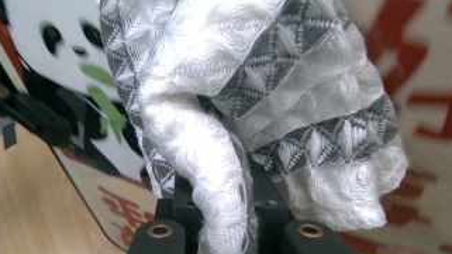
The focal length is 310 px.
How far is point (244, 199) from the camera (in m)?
0.07
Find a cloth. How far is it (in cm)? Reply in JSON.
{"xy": [245, 72], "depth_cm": 7.0}
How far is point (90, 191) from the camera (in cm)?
25.5
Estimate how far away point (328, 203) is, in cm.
8.3
